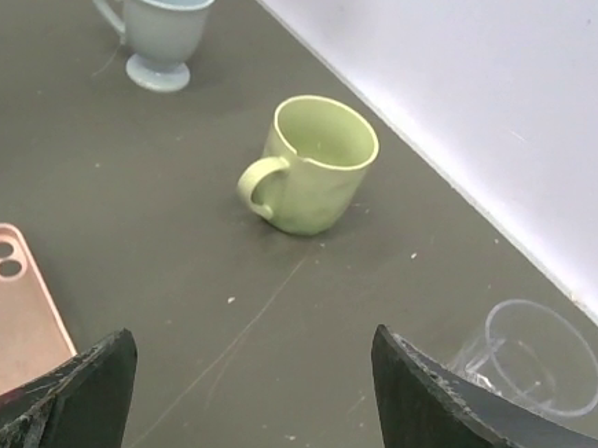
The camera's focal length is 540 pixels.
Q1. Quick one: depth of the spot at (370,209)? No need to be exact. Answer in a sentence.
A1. The spot at (370,209) has a depth from the camera of 0.53 m.

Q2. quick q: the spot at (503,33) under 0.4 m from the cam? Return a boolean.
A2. false

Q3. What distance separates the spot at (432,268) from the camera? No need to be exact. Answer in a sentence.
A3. The spot at (432,268) is at a depth of 0.50 m.

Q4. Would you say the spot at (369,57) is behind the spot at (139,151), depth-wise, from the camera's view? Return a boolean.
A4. true

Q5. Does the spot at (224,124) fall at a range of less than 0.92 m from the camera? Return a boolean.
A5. true

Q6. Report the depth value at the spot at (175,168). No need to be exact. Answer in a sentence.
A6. The distance from the camera to the spot at (175,168) is 0.48 m.

